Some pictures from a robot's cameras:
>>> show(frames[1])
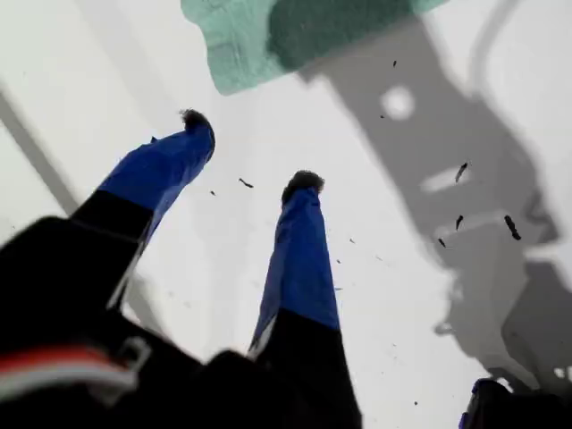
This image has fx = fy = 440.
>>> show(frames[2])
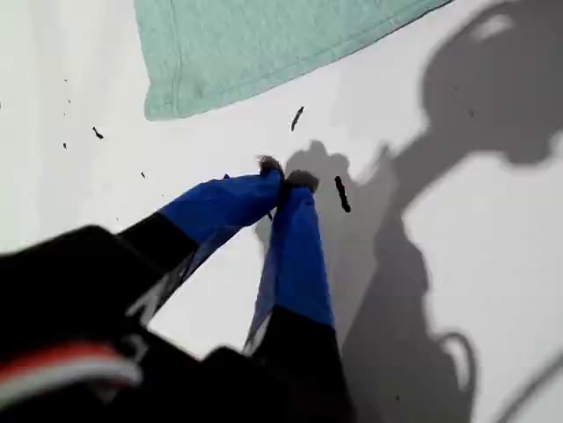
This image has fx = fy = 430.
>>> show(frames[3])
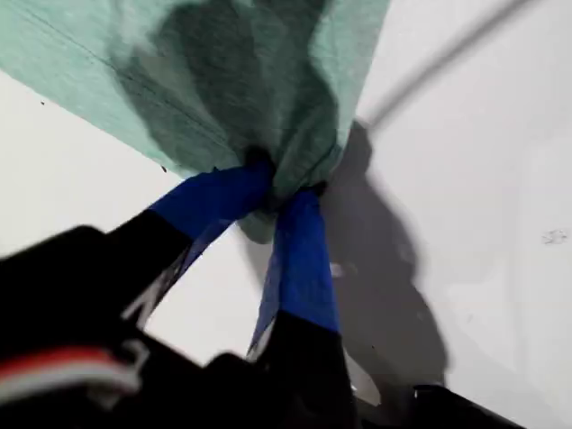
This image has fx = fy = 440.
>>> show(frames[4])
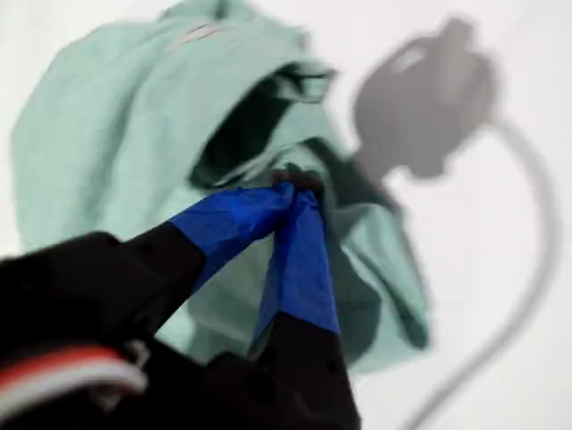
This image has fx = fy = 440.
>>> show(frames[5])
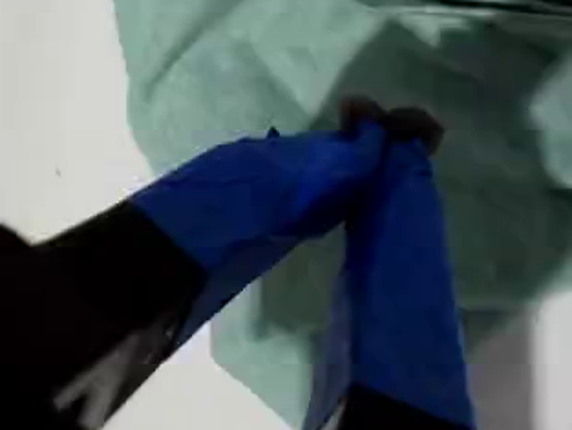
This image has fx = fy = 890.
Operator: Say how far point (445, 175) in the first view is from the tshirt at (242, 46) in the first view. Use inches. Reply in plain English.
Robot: Roughly 5 inches.
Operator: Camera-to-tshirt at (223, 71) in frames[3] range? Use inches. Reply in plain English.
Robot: 5 inches.
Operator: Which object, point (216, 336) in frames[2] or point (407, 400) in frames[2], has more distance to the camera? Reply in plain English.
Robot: I think point (216, 336) in frames[2].
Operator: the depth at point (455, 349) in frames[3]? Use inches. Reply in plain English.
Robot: That's 8 inches.
